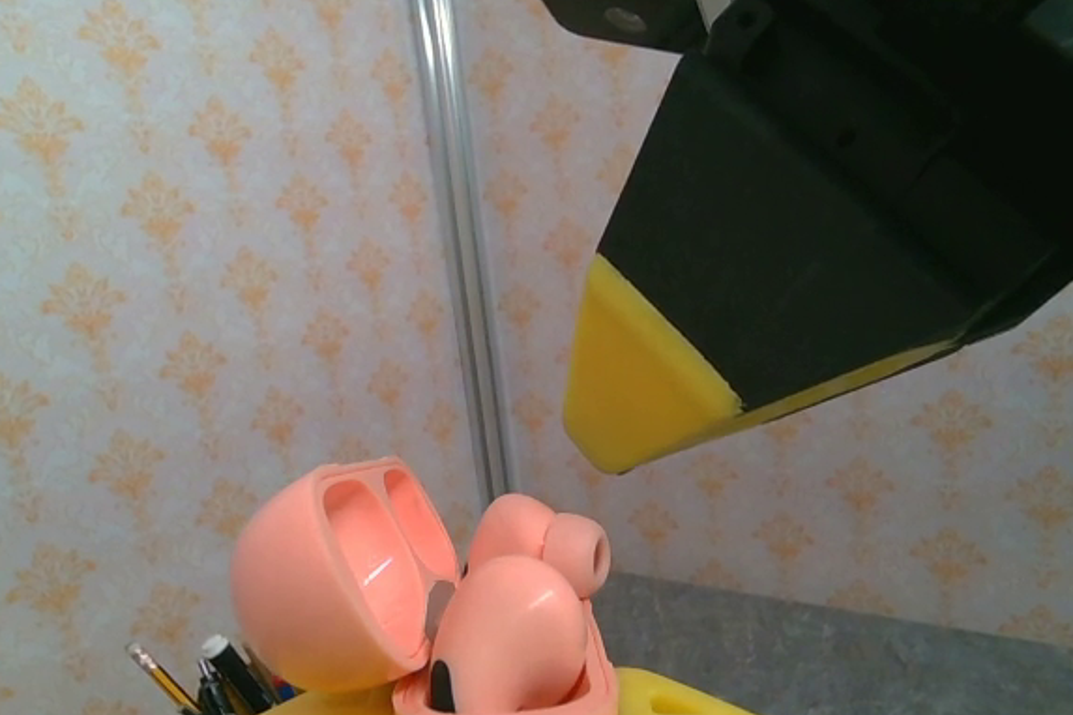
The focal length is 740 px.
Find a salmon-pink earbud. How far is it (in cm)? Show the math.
Pixel: (508, 652)
Edges: (437, 634), (585, 634)
Size in pixels = 585 − 437 = 148 px
True size ≈ 1.4 cm
Distance from the camera = focal length × true size ÷ size in pixels = 740 × 1.4 ÷ 148 = 7.0 cm
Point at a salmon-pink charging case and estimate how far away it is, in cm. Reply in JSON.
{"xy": [338, 562], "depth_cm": 6.4}
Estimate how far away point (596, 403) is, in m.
0.13
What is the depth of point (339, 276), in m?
0.72
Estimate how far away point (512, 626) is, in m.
0.07
